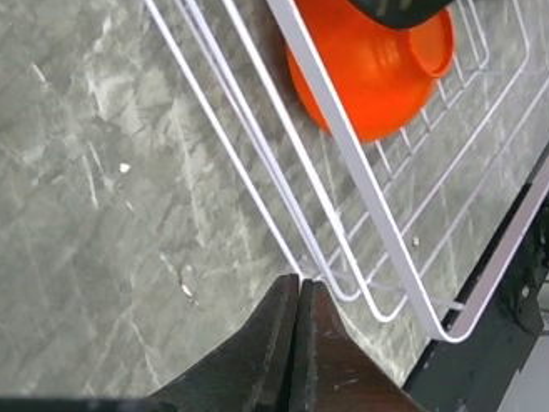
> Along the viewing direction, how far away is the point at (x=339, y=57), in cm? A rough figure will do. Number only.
34
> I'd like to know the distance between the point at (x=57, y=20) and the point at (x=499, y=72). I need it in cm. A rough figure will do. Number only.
39
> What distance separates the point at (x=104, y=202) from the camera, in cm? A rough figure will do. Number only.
31
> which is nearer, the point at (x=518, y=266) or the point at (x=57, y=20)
point at (x=57, y=20)
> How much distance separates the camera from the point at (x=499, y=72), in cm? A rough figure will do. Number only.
55
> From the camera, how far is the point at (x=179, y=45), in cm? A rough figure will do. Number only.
34
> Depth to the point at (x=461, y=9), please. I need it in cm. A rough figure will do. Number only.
53
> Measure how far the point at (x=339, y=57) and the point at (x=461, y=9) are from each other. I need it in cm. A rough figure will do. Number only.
24
